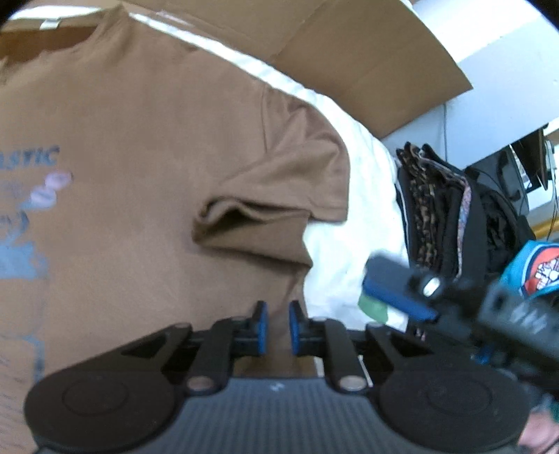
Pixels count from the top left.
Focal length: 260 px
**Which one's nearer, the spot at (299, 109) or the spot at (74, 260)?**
the spot at (74, 260)

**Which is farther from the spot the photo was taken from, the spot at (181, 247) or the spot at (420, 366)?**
the spot at (181, 247)

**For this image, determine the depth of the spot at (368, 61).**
about 285 mm

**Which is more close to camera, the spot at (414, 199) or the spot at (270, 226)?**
the spot at (270, 226)

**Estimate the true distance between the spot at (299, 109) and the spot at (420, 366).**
about 287 mm

